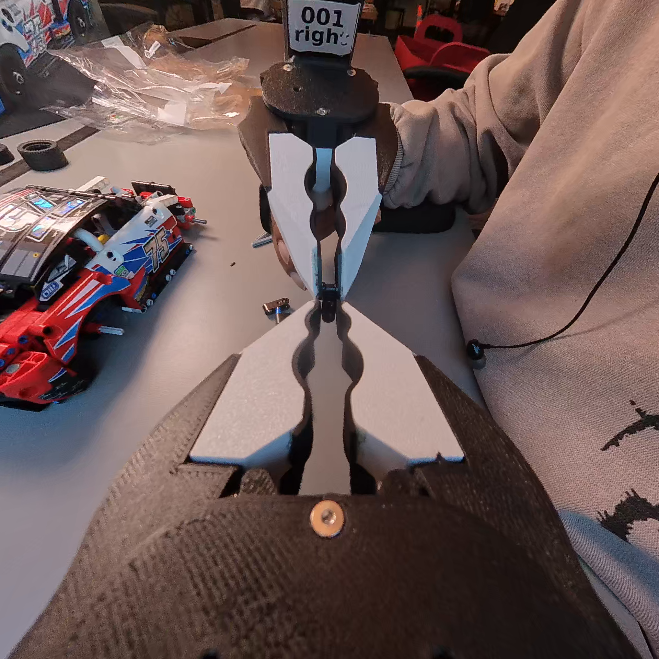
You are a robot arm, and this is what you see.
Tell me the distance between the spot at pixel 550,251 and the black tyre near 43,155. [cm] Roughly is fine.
57 centimeters
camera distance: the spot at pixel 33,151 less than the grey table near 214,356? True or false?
False
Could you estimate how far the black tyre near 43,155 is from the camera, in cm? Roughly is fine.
35 centimeters
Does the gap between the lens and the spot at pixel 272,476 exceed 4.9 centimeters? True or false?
True
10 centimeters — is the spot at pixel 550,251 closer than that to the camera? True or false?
False
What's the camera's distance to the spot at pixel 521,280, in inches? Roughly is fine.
8 inches
